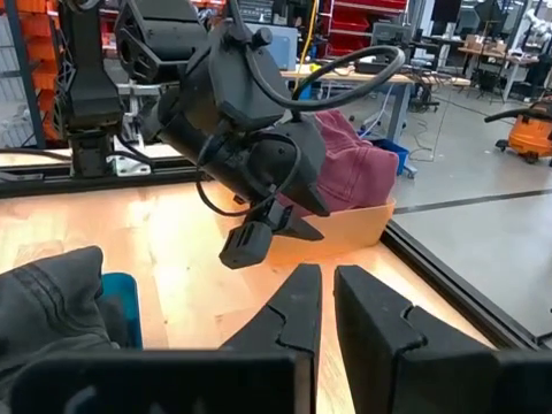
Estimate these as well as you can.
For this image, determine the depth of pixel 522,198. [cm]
274.5 cm
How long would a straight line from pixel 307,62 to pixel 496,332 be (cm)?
223.4 cm
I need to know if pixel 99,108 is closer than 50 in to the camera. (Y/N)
Y
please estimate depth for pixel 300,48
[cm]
226.4 cm
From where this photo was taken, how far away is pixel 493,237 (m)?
2.198 m
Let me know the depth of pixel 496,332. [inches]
14.3 in
